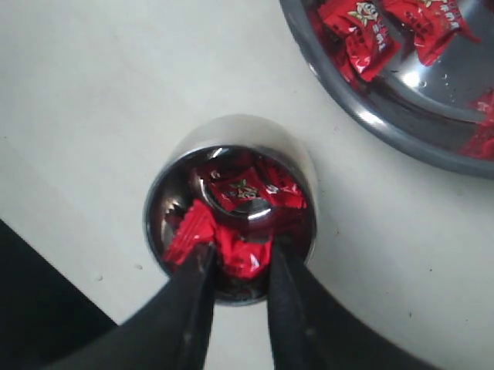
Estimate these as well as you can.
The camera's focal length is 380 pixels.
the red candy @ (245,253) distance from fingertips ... 0.008 meters
